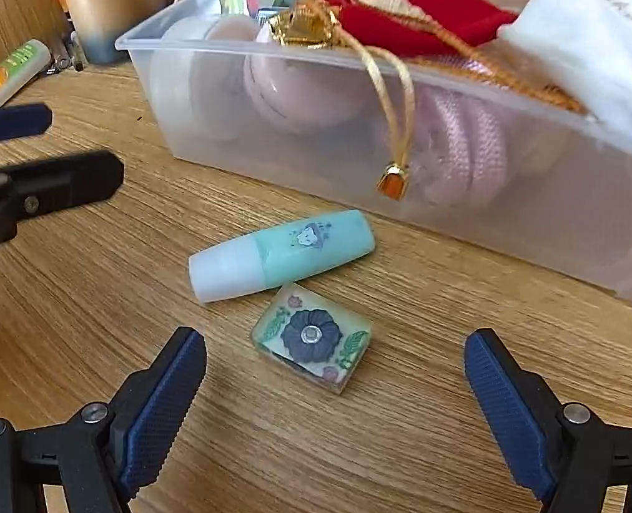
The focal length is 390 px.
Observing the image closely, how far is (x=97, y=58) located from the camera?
26.1cm

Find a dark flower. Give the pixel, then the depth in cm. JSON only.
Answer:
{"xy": [313, 337], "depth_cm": 12.3}

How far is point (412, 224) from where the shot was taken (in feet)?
0.527

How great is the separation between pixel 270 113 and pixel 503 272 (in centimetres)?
11.2

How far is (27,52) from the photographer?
0.265m

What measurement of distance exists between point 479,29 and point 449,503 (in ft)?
0.515

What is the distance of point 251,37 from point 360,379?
152 millimetres

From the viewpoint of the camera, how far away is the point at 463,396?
12.0cm

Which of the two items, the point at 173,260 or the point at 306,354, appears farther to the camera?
the point at 173,260

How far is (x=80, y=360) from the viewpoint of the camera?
13.2 centimetres

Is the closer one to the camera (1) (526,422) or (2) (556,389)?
(1) (526,422)

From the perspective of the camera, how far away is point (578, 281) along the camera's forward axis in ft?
0.455

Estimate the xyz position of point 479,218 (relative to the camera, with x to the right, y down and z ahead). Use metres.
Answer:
(0.062, -0.014, 0.137)

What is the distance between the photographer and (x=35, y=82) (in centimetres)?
28.0

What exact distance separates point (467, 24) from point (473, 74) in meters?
0.029

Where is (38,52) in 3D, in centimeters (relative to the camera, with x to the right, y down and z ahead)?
(-28.2, -19.7, 27.1)

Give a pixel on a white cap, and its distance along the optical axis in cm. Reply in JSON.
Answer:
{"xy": [229, 269], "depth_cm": 13.8}

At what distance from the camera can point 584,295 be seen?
0.135 meters
